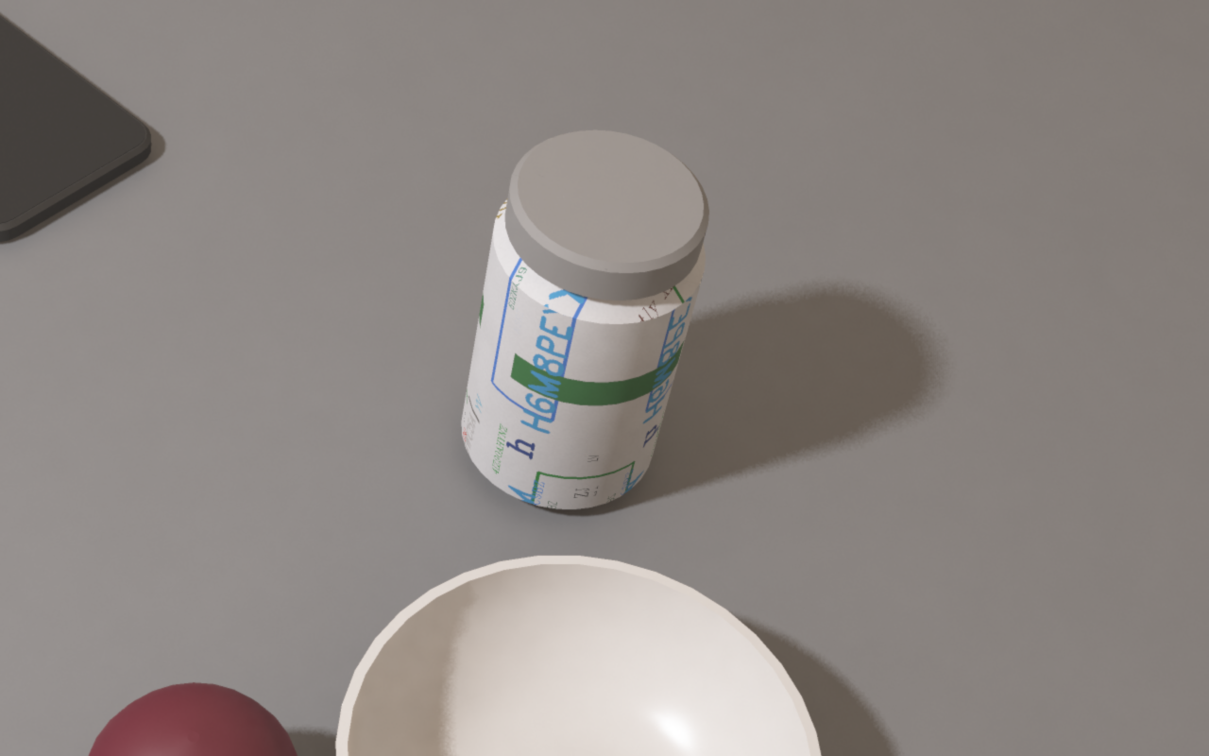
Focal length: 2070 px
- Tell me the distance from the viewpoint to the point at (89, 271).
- Approx. 26.7 inches
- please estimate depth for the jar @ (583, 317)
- Approx. 22.6 inches
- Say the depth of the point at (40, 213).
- Approx. 26.9 inches
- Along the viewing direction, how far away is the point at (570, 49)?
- Approx. 31.2 inches
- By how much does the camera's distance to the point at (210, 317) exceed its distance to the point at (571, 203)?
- Approx. 3.9 inches
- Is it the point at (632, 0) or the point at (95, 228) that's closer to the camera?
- The point at (95, 228)
